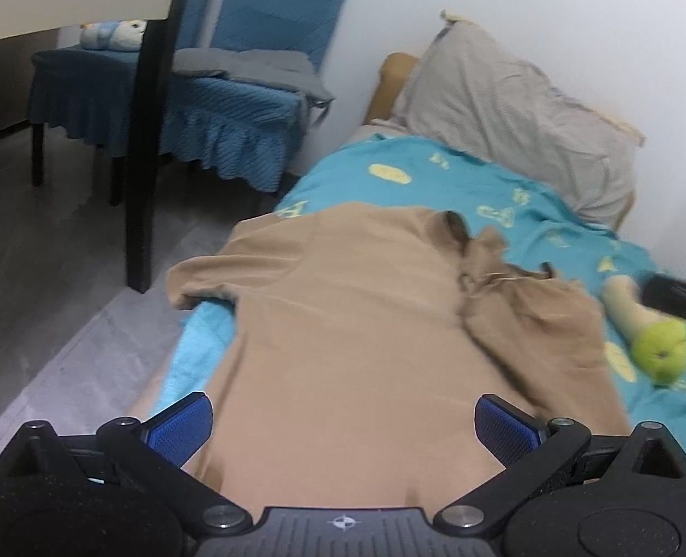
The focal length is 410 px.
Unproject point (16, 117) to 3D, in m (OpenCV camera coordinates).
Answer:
(-1.374, -0.706, 1.217)

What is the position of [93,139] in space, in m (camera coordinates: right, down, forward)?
(-0.696, -0.398, 0.946)

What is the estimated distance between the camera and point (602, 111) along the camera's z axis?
0.97m

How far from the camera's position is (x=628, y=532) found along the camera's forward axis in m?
0.04

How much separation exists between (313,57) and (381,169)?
0.74 metres

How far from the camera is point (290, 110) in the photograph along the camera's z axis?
872 mm

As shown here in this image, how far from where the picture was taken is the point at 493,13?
1.00 meters

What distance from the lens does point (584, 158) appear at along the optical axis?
912mm

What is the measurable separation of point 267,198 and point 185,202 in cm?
31.3

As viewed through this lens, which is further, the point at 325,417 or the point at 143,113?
the point at 143,113

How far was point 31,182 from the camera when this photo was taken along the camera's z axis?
1.03m

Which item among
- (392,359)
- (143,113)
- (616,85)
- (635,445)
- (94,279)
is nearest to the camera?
(635,445)

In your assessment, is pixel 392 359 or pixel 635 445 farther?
pixel 392 359

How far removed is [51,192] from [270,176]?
2.417ft

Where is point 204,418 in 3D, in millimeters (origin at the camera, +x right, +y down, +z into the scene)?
(-45, 45, 123)

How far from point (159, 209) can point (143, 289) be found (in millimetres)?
359

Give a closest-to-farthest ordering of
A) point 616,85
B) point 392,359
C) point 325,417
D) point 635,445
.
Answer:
point 635,445 < point 325,417 < point 392,359 < point 616,85

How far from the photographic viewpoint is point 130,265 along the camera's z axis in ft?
2.68

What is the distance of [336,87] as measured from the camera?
4.092ft

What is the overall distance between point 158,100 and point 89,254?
47.7 cm

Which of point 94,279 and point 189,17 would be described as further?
point 189,17

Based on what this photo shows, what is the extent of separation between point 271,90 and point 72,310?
66.1cm

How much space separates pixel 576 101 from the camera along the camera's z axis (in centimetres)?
95.7
